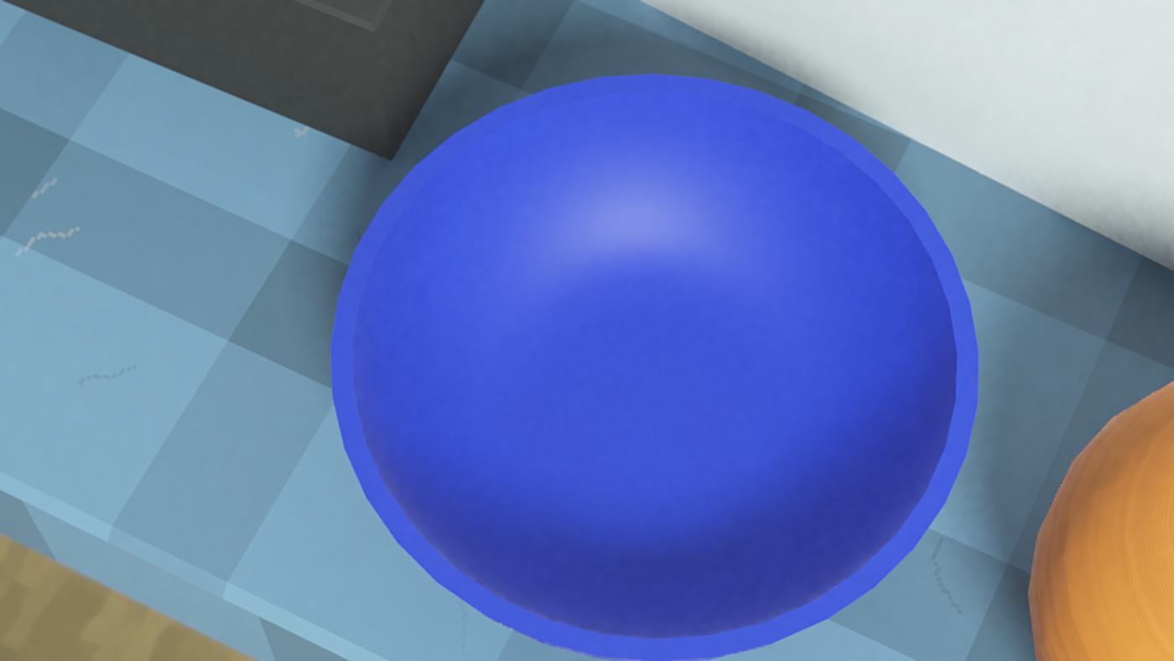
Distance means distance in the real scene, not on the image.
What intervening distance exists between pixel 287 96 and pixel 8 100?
4.6cm

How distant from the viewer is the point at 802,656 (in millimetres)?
324

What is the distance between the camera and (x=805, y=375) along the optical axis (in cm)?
33.8

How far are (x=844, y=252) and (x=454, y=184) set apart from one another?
5.8 cm

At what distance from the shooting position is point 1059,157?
0.34 metres

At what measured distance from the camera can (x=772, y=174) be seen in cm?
33.8

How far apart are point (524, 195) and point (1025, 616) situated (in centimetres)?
9.6

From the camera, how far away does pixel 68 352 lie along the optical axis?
1.129 ft

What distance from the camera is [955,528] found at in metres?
0.33

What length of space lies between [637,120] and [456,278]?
0.04m

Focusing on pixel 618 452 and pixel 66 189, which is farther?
pixel 66 189

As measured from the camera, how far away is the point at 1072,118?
33.4cm

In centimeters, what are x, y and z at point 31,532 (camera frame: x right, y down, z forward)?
(-8.6, 3.1, 35.0)

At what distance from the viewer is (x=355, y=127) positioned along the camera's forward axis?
0.35 m

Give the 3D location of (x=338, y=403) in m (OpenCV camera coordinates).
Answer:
(-0.034, 0.010, 0.311)

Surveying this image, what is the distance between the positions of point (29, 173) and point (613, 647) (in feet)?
0.42

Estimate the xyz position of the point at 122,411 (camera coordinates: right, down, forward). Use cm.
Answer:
(-6.9, 1.2, 34.0)

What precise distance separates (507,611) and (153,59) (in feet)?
0.39

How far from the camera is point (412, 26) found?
1.120ft
